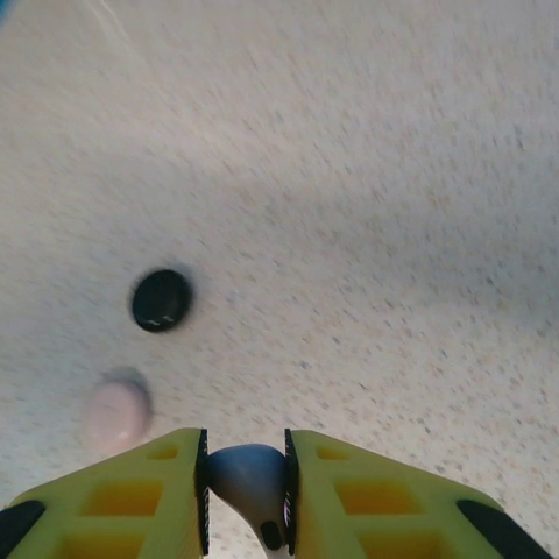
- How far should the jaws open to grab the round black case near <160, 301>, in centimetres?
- About 5cm.
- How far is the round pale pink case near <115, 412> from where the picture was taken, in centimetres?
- Estimated at 31cm.
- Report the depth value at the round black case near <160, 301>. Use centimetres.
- Close to 33cm.
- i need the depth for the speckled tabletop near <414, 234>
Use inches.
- 12in.
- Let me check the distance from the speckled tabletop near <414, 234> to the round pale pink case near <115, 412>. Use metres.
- 0.23m or so.
